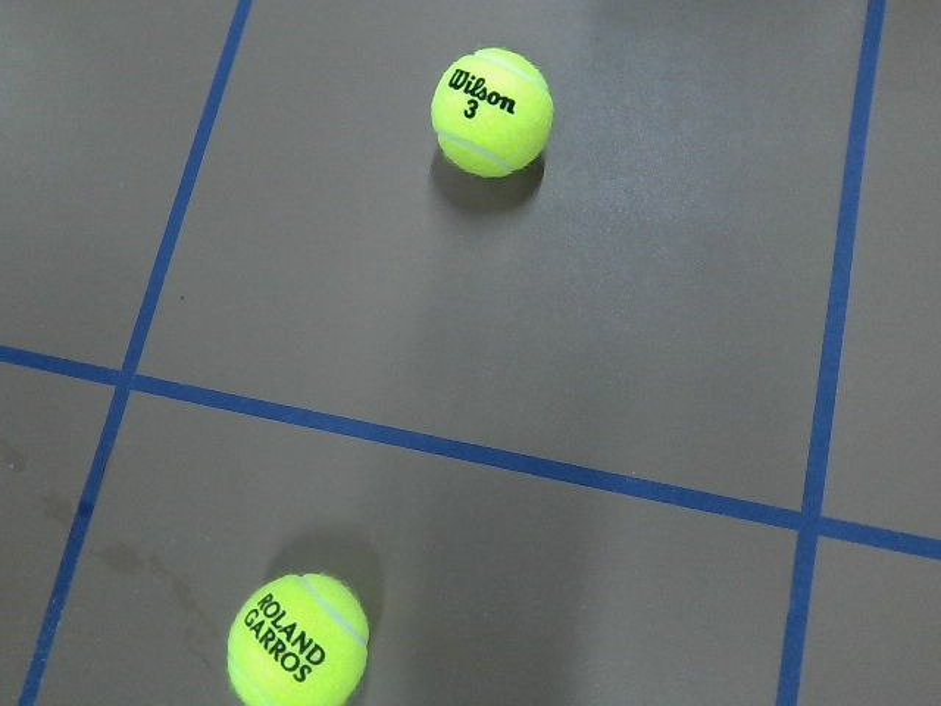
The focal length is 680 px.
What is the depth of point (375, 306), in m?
0.41
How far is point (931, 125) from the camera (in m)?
0.39
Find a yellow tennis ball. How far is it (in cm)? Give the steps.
Pixel: (491, 103)
Edges: (470, 55), (515, 170)
Size in the image = sqrt((515 - 470)^2 + (170 - 55)^2) = 123 px
True size ≈ 6.6 cm
Distance = focal length * true size / size in the image = 680 * 6.6 / 123 = 36.5 cm
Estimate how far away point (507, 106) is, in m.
0.36
